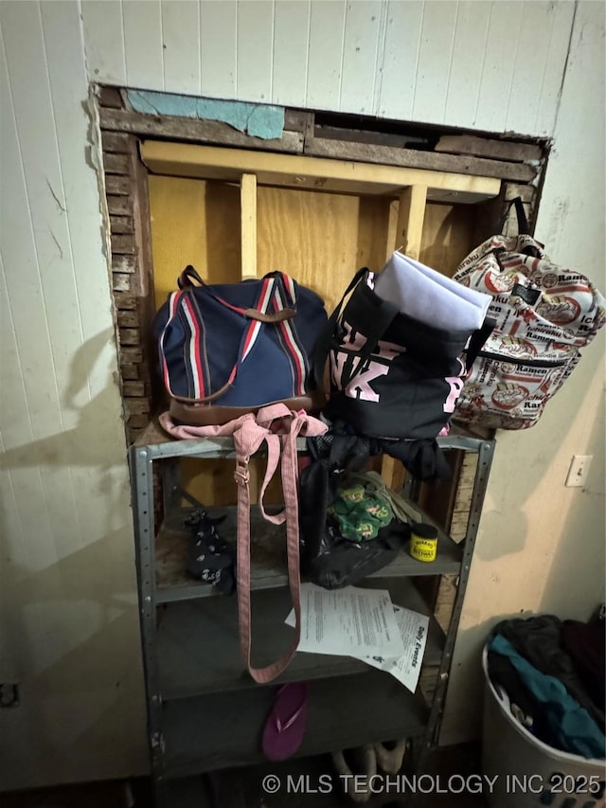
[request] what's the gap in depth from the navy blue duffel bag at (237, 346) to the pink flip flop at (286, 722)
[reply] 29.4cm
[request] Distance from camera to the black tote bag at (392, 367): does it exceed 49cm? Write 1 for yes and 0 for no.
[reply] 1
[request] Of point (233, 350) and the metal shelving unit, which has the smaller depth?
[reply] Point (233, 350)
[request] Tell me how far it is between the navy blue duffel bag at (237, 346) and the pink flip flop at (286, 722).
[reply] 108.0cm
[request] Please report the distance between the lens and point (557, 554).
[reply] 146.9cm
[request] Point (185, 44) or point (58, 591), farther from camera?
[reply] Point (58, 591)
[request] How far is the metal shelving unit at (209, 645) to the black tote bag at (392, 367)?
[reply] 90.2cm
